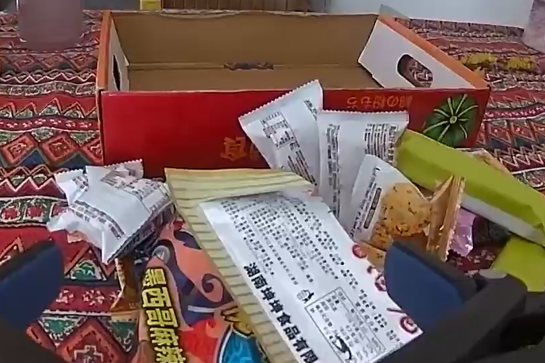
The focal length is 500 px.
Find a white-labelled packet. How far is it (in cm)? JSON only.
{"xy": [281, 126], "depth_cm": 34.2}
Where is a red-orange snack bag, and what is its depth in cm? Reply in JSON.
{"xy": [195, 336], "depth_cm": 19.5}
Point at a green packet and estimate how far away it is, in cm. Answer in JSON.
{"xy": [494, 193], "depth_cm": 29.0}
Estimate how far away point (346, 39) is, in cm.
59.2
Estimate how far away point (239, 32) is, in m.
0.567
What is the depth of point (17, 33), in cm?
67.8
